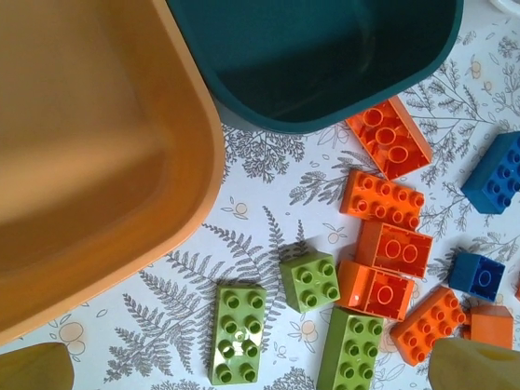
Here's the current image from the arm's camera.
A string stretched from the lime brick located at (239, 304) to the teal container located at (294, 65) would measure 15.9 centimeters.
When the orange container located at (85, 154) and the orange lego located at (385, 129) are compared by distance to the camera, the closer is the orange container.
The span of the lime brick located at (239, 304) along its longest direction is 6.3 centimeters.
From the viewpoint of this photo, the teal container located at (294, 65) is 23.8 centimeters away.
